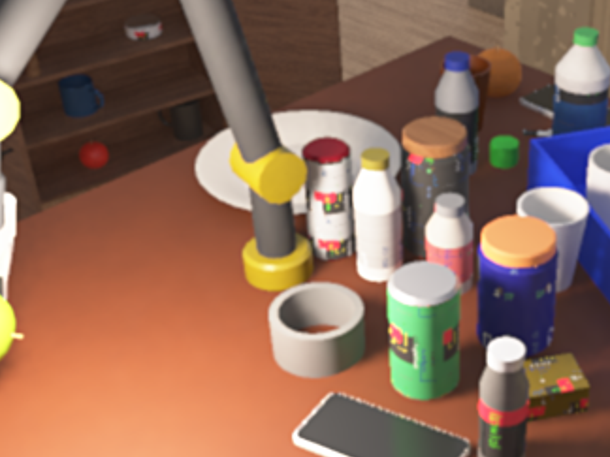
- farther from lens, the jar @ <516, 283> or point <454, 91>: Point <454, 91>
- camera range to the phone @ <383, 444>: 966 millimeters
- depth at the bottle @ <503, 409>: 889 millimeters
- point <462, 301> minus point <518, 382> depth: 265 millimeters
- distance camera to point <496, 79>: 1499 millimeters
- closer one (point <479, 335>, point <72, 226>): Point <479, 335>
